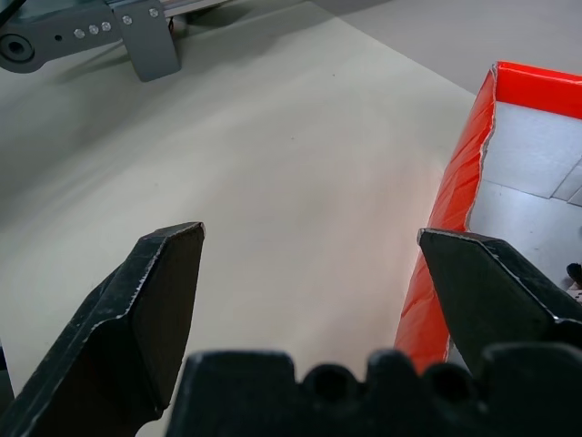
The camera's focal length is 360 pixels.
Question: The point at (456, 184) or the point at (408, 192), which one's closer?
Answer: point at (456, 184)

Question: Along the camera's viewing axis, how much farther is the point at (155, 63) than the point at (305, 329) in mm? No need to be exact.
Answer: 134

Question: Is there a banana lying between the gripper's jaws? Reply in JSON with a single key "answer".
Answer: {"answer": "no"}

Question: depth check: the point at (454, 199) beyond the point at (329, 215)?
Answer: no

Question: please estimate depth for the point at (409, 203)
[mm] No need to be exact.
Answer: 226

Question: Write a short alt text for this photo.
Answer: A dark gripper with its jaws open over a pale surface, beside an open box with a red rim.

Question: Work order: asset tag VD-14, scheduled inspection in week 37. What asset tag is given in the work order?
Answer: The asset tag in the work order is VD-14.

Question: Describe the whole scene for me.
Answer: Two dark gripper jaws with worn edges reach in from the bottom of the view, open above a mostly bare, pale surface. On the right is part of an open box with red edges and a light interior, with a small dark item just visible inside at the edge of the photo. A grey metal piece with bolts sits at the top left.

